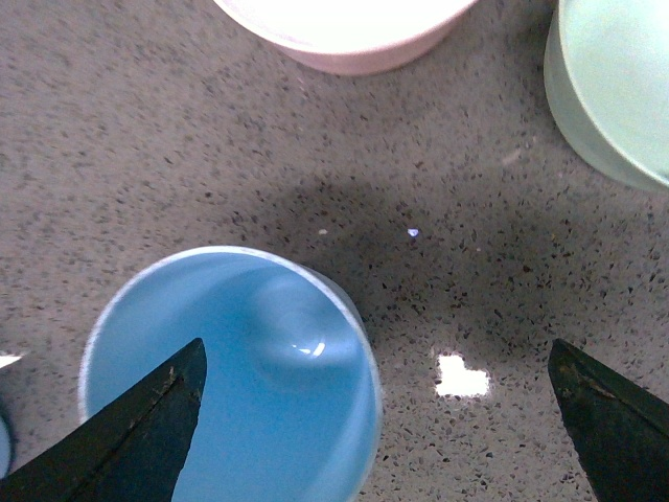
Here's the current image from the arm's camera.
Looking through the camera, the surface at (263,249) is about 181 millimeters away.
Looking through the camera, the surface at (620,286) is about 162 millimeters away.
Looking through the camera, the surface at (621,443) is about 78 millimeters away.
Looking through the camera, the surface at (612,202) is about 162 millimeters away.
